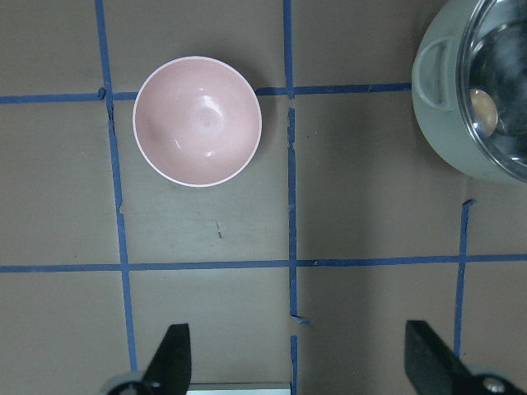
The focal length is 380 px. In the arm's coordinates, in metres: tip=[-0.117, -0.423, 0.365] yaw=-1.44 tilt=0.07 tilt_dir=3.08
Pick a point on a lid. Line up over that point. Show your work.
Lid: at (492, 49)
Spot straight below the gripper: (278, 195)
Offset right in the picture ≈ 0.251 m
Offset up in the picture ≈ 0.177 m
Picture right, in the arm's axes = (cos(yaw), sin(yaw)) = (cos(-1.44), sin(-1.44)) = (0.130, -0.991)
Picture up, in the arm's axes = (-sin(yaw), cos(yaw)) = (0.991, 0.130)
Move = offset right × picture right + offset up × picture up = 0.251 × (0.130, -0.991) + 0.177 × (0.991, 0.130) = (0.208, -0.226) m
Target = tip + move = (-0.117, -0.423) + (0.208, -0.226) = (0.091, -0.649) m
Distance to move = √(0.208² + (-0.226)²) = 0.307 m
Lined up before the move (within 0.02 m)? 0.307 ≥ 0.02, so no
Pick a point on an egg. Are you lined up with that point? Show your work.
Egg: at (483, 106)
Spot straight below the gripper: (278, 195)
Offset right in the picture ≈ 0.224 m
Offset up in the picture ≈ 0.110 m
Picture right, in the arm's axes = (cos(yaw), sin(yaw)) = (cos(-1.44), sin(-1.44)) = (0.130, -0.991)
Picture up, in the arm's axes = (-sin(yaw), cos(yaw)) = (0.991, 0.130)
Move = offset right × picture right + offset up × picture up = 0.224 × (0.130, -0.991) + 0.110 × (0.991, 0.130) = (0.138, -0.208) m
Target = tip + move = (-0.117, -0.423) + (0.138, -0.208) = (0.021, -0.631) m
Distance to move = √(0.138² + (-0.208)²) = 0.250 m
Lined up (within 0.02 m)? 0.250 ≥ 0.02, so no
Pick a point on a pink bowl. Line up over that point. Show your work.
Pink bowl: at (196, 109)
Spot straight below the gripper: (278, 195)
Offset right in the picture ≈ -0.106 m
Offset up in the picture ≈ 0.116 m
Picture right, in the arm's axes = (cos(yaw), sin(yaw)) = (cos(-1.44), sin(-1.44)) = (0.130, -0.991)
Picture up, in the arm's axes = (-sin(yaw), cos(yaw)) = (0.991, 0.130)
Move = offset right × picture right + offset up × picture up = -0.106 × (0.130, -0.991) + 0.116 × (0.991, 0.130) = (0.101, 0.120) m
Target = tip + move = (-0.117, -0.423) + (0.101, 0.120) = (-0.016, -0.303) m
Distance to move = √(0.101² + 0.120²) = 0.157 m
Lined up before the move (within 0.02 m)? 0.157 ≥ 0.02, so no
